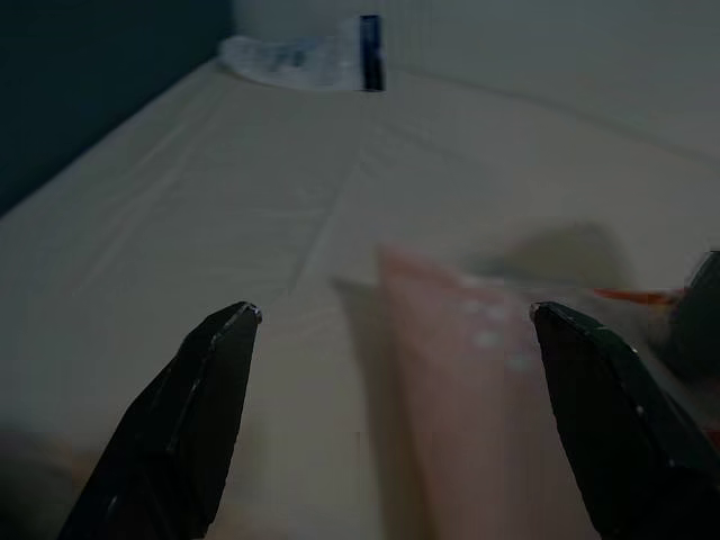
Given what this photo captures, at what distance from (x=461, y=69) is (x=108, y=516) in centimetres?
93.1

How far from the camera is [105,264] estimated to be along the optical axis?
48.3 cm

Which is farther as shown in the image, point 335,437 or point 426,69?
point 426,69

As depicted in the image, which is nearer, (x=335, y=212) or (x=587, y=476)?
(x=587, y=476)

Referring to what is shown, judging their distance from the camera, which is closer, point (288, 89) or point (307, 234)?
point (307, 234)

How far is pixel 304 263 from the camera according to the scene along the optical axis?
49.9 centimetres

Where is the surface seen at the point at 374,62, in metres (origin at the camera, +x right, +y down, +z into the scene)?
(0.018, -0.382, 0.838)

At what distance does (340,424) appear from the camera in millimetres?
363

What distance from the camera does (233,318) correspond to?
9.6 centimetres

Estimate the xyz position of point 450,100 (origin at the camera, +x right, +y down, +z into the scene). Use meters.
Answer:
(0.157, -0.308, 0.830)

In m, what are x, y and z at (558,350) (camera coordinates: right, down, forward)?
(0.042, 0.017, 0.099)

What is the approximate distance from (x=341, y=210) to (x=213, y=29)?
537 mm

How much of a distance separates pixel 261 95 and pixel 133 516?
82.1cm

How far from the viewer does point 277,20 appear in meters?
0.887

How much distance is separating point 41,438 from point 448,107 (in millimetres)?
740

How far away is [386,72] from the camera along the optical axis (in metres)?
0.879

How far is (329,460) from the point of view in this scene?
34.3cm

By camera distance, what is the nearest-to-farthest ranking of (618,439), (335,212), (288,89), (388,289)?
(618,439)
(388,289)
(335,212)
(288,89)

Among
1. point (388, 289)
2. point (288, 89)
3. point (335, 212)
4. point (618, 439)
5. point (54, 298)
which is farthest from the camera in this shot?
point (288, 89)

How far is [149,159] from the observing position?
24.41 inches

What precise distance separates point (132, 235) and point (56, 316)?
122mm

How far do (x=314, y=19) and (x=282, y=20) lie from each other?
0.065 metres

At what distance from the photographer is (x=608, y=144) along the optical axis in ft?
2.688
